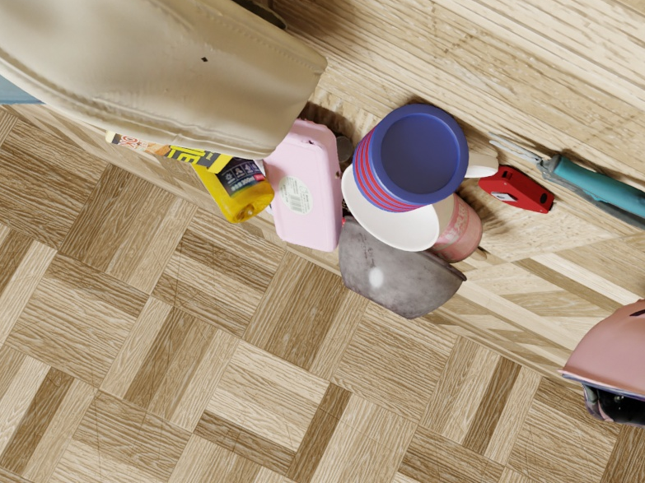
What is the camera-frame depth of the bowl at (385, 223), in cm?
69.7
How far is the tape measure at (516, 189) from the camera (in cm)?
63.6
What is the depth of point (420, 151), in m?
0.551
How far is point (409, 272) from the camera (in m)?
0.762
